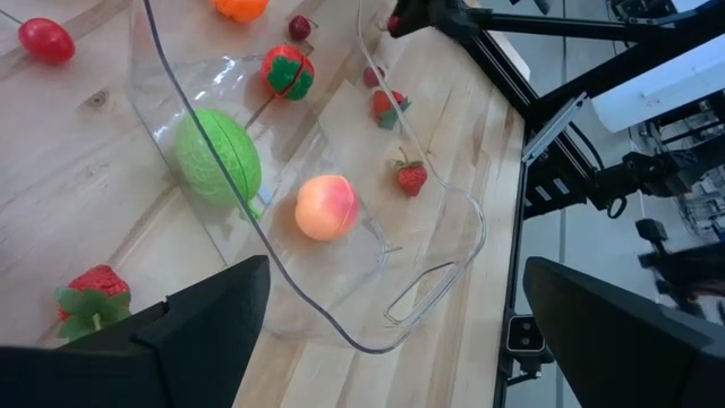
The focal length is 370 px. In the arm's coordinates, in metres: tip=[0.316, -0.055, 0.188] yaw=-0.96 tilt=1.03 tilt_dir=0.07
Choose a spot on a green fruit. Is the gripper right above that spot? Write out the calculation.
Green fruit: pixel (202, 166)
Going straight down, the gripper lands at: (194, 339)
Gap right in the picture ~ -0.030 m, after correcting for the viewing angle (in raw pixels, the point is right of the landing spot)
Gap up in the picture ~ 0.098 m
Picture right, in the arm's axes = (cos(yaw), sin(yaw)) = (cos(-0.96), sin(-0.96)) = (0.574, -0.819)
Picture up, in the arm's axes = (-sin(yaw), cos(yaw)) = (0.819, 0.574)
Move = gap right * picture right + gap up * picture up = -0.030 * (0.574, -0.819) + 0.098 * (0.819, 0.574) = (0.063, 0.081) m
Target = tip + move = (0.316, -0.055) + (0.063, 0.081) = (0.379, 0.026) m
Length of the move = sqrt(0.063**2 + 0.081**2) = 0.103 m
Lined up (within 0.02 m)? 0.103 >= 0.02, so no
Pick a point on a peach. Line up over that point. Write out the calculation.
Peach: pixel (326, 207)
Going straight down, the gripper lands at: (194, 339)
Gap right in the picture ~ 0.064 m
Gap up in the picture ~ 0.098 m
Picture right, in the arm's axes = (cos(yaw), sin(yaw)) = (cos(-0.96), sin(-0.96)) = (0.574, -0.819)
Picture up, in the arm's axes = (-sin(yaw), cos(yaw)) = (0.819, 0.574)
Move = gap right * picture right + gap up * picture up = 0.064 * (0.574, -0.819) + 0.098 * (0.819, 0.574) = (0.117, 0.004) m
Target = tip + move = (0.316, -0.055) + (0.117, 0.004) = (0.433, -0.051) m
Length of the move = sqrt(0.117**2 + 0.004**2) = 0.117 m
Already lined up (within 0.02 m)? 0.117 >= 0.02, so no
